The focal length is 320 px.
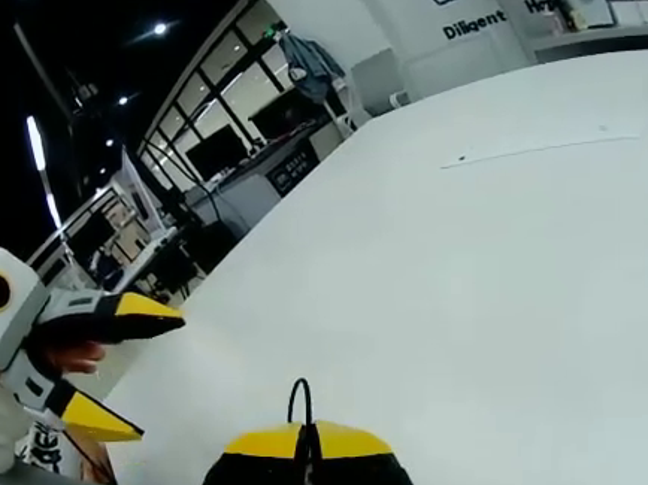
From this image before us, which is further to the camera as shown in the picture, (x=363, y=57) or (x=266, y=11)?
(x=266, y=11)

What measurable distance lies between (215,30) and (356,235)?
3846 mm

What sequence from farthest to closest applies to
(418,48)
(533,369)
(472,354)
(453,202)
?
(418,48)
(453,202)
(472,354)
(533,369)

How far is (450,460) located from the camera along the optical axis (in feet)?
0.423

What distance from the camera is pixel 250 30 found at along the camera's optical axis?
9.897ft

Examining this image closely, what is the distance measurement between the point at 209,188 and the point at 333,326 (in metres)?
2.539

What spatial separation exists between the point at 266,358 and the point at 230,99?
4.251m

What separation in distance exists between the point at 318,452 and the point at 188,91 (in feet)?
16.085

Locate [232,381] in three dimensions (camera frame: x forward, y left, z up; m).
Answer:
(0.292, 0.093, -0.141)

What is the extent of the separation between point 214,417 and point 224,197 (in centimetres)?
225.6

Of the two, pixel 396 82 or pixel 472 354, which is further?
pixel 396 82

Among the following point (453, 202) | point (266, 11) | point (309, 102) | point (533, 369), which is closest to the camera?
point (533, 369)

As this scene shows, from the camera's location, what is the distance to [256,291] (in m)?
0.440

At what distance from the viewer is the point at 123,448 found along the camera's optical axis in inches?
11.03

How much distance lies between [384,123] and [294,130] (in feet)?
5.476

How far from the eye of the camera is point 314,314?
0.315m

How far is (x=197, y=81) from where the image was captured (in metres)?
3.784

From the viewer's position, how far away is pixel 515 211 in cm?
26.5

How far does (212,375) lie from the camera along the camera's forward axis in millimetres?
320

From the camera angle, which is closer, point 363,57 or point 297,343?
point 297,343

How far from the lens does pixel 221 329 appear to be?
1.322 feet

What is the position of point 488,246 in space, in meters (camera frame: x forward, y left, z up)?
(0.250, -0.144, -0.001)

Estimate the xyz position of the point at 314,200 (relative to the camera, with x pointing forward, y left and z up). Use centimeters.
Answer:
(64.2, 1.9, 8.5)
